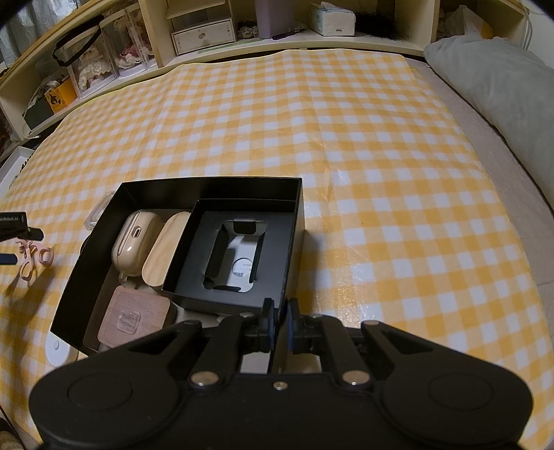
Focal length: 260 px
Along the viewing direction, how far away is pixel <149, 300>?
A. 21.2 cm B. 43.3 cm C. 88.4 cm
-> A
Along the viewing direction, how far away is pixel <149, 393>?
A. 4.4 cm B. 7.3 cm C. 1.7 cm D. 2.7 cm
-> A
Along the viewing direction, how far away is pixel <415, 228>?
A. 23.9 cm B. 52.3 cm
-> A
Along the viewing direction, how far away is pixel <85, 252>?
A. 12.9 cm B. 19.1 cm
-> B
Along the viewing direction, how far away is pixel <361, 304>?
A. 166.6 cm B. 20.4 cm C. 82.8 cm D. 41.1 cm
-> B
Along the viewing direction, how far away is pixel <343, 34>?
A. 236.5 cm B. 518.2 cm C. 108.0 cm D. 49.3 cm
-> D
